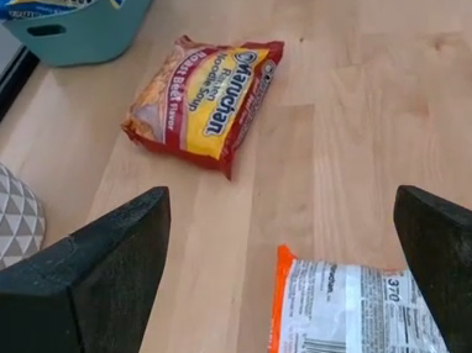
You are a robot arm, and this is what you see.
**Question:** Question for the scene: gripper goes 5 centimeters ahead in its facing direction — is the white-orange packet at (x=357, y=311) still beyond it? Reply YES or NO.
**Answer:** YES

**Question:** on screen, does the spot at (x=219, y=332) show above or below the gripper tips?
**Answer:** below

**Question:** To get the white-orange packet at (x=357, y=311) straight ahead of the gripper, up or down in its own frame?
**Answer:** down

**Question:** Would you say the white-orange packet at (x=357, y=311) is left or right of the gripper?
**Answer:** right

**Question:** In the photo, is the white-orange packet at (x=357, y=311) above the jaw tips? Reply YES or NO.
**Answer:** NO

